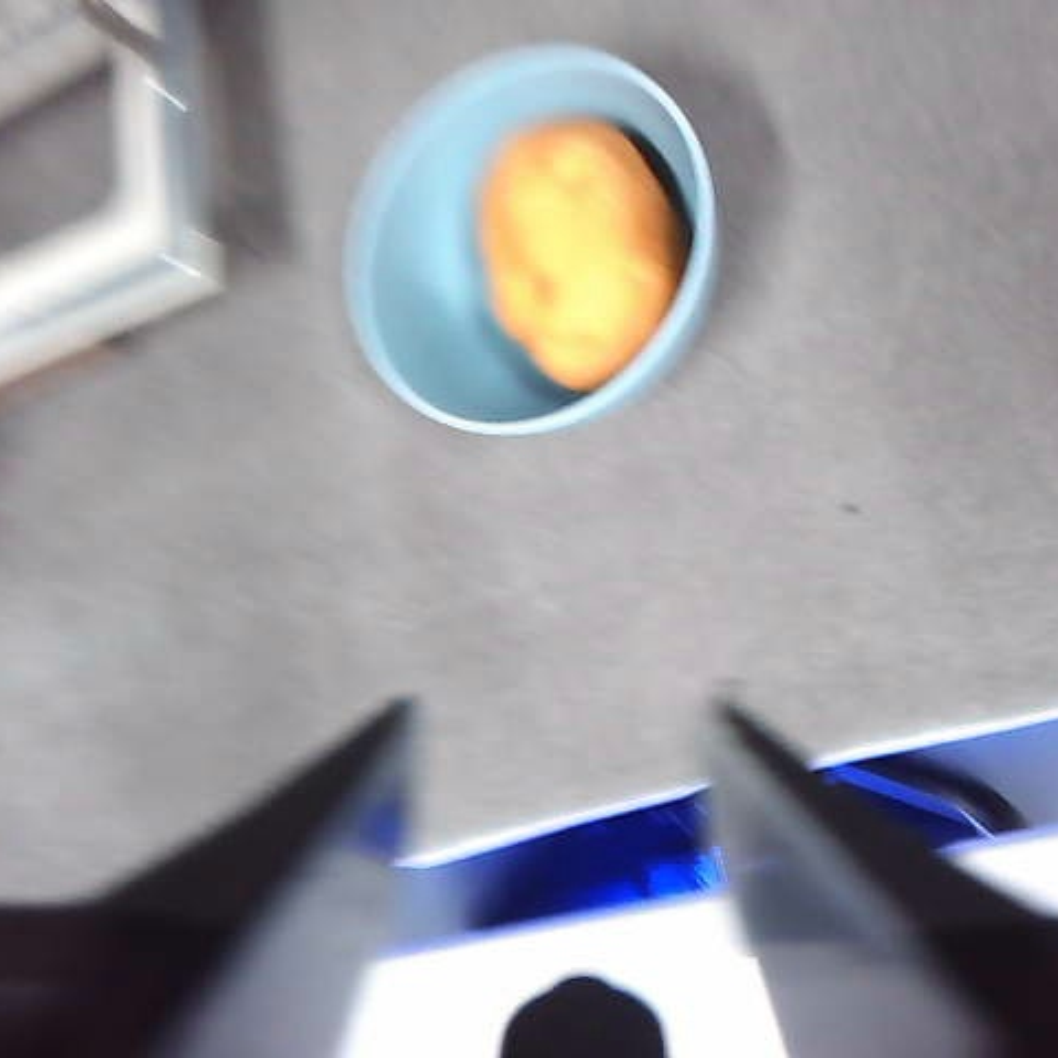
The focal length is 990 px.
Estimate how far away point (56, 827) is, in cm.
42.3
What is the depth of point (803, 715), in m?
0.31
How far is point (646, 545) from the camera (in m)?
0.34
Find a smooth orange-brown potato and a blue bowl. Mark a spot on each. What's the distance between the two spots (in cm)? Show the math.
Smooth orange-brown potato: pixel (580, 225), depth ~ 29.4 cm
Blue bowl: pixel (433, 340), depth ~ 34.7 cm
Offset in the image plane ~ 5.6 cm
Depth offset = 34.7 - 29.4 = 5.3 cm
Distance = sqrt(offset in the image plane**2 + depth offset**2) = sqrt(5.6**2 + 5.3**2) = 7.7 cm
